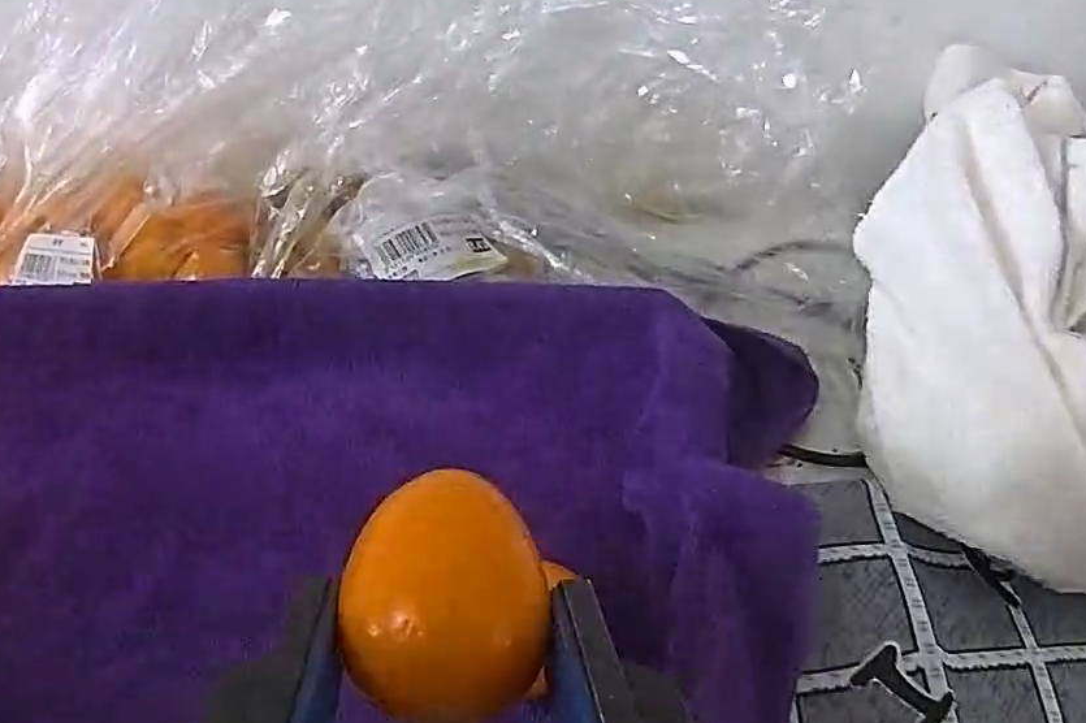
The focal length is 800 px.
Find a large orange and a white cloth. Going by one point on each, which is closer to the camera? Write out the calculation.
Large orange: at (445, 602), depth ≈ 10.4 cm
White cloth: at (1024, 385), depth ≈ 18.2 cm
Comparison: 10.4 < 18.2
Closer to the camera: large orange
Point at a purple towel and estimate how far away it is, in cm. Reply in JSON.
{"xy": [156, 455], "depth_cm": 27.2}
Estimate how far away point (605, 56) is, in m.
0.304
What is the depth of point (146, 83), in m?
0.350
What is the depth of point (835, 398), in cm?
26.9
